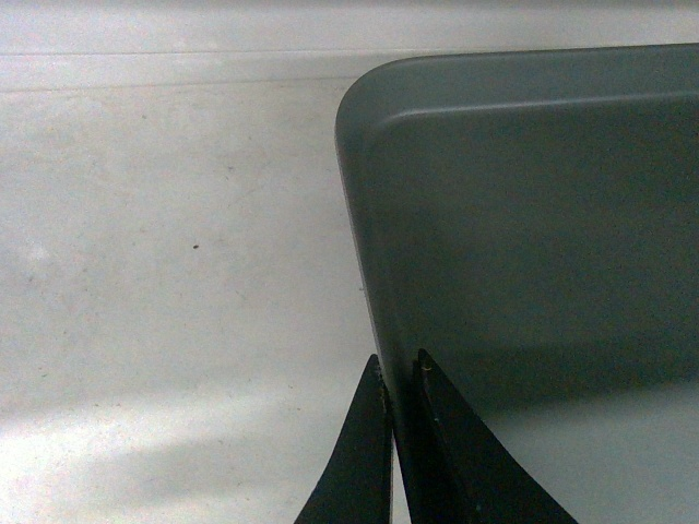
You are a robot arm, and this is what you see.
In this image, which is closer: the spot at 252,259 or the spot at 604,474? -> Should be the spot at 604,474.
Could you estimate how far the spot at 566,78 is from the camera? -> It's roughly 15.8 cm from the lens.
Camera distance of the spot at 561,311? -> Maybe 11.5 cm.
